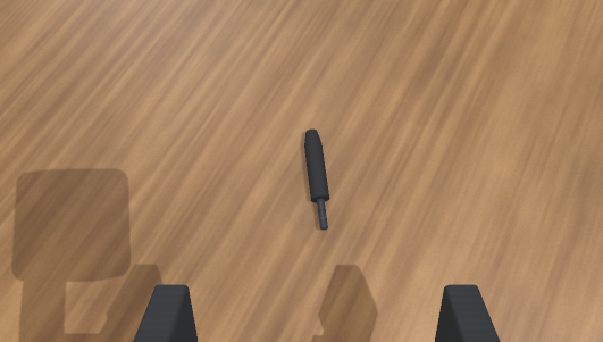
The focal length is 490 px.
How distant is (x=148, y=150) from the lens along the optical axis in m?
0.237

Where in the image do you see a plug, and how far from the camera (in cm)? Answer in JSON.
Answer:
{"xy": [317, 174], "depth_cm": 21.7}

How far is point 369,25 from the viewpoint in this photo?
0.860 feet

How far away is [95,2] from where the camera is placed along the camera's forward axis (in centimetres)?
28.0

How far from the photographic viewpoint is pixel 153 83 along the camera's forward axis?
254mm

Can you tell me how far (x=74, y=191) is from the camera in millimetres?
230
